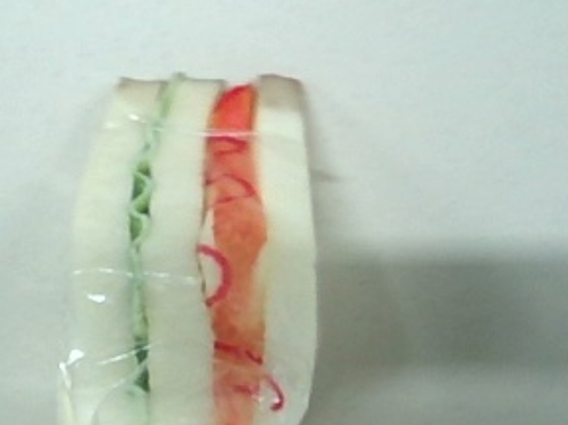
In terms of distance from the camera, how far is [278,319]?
0.147 m

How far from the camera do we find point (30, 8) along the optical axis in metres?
0.194

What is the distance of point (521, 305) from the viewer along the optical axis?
196 millimetres

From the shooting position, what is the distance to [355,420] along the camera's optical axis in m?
0.198

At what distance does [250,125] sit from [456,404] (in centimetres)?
9.1

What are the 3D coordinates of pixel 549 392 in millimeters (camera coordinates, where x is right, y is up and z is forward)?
(68, -47, 198)

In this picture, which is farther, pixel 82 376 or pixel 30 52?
pixel 30 52

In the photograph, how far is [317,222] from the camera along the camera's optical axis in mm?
195

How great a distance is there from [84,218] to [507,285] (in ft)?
0.350

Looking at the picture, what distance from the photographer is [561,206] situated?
195 mm

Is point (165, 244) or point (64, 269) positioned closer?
point (165, 244)

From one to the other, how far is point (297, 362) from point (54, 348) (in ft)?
0.279

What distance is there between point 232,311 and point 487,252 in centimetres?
8.0

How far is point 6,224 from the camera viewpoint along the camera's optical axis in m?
0.199

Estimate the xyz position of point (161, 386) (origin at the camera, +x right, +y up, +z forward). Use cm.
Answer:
(-2.2, -3.2, 13.7)

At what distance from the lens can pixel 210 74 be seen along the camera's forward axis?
19.3 cm

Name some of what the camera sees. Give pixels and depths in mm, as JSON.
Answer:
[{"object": "plastic-wrapped triangular sandwich", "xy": [189, 344], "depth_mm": 140}]

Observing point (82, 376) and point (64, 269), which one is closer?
point (82, 376)
